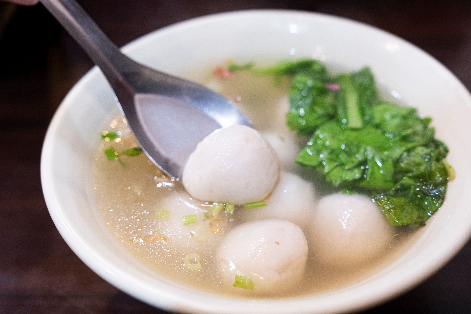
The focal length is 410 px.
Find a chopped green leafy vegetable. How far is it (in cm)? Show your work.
Position in the image: (366, 141)
Opposite edges: (275, 65), (441, 205)
Size in pixels = √((441 - 275)² + (205 - 65)²) = 217 px
Actual size ≈ 9.1 cm
Distance from the camera = focal length · actual size / size in pixels = 410 · 9.1 / 217 = 17.2 cm
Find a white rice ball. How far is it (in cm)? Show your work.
Position in the image: (231, 167)
Opposite edges: (182, 177), (276, 158)
Size in pixels = √((276 - 182)² + (177 - 158)²) = 96 px
Actual size ≈ 3.5 cm
Distance from the camera = focal length · actual size / size in pixels = 410 · 3.5 / 96 = 14.9 cm
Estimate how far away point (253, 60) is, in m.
0.223
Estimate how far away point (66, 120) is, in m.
0.161
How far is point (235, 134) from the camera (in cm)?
14.7
